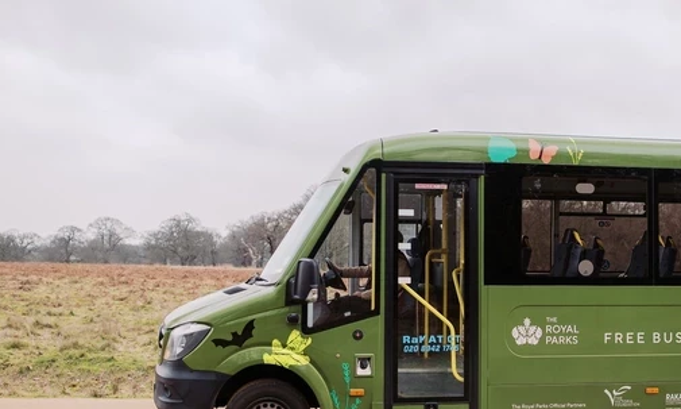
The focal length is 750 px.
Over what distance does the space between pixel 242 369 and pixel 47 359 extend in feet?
25.7

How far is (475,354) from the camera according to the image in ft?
24.1

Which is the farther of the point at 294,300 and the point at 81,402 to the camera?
the point at 81,402

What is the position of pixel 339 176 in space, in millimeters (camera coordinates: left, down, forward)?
(11, -284, 7639)

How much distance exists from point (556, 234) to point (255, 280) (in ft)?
10.4

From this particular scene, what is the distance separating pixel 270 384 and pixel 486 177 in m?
2.96

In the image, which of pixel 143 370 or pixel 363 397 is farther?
pixel 143 370

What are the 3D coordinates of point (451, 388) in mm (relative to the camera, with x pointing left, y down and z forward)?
(-1100, 1825, 7359)

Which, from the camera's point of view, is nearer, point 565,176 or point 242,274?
point 565,176

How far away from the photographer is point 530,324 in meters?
7.43

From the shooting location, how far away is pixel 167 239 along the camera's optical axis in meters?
69.0

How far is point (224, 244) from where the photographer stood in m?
62.3

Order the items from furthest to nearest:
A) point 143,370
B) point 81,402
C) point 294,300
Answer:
point 143,370, point 81,402, point 294,300

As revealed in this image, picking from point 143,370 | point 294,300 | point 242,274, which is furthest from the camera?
point 242,274

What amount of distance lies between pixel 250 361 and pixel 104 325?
11706 mm

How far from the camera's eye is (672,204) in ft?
25.4

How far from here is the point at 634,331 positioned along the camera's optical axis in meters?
7.56

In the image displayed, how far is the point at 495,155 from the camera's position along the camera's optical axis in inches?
297

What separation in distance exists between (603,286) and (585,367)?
0.84m

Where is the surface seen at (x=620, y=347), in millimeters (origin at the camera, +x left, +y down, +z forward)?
(-2876, 1464, 7521)

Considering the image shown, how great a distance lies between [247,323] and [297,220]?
129 cm

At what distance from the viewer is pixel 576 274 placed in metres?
7.54

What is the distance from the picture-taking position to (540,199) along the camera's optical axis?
7597 mm
